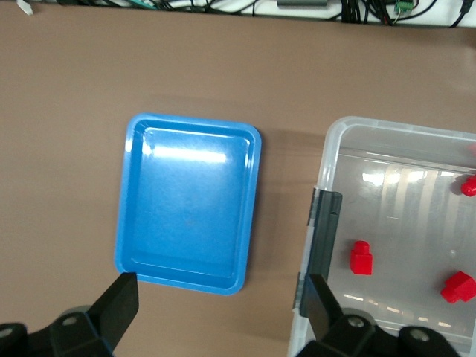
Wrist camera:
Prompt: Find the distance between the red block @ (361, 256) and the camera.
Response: 51.6 cm

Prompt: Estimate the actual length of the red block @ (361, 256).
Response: 5.8 cm

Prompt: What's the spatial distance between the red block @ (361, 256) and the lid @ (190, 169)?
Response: 36.1 cm

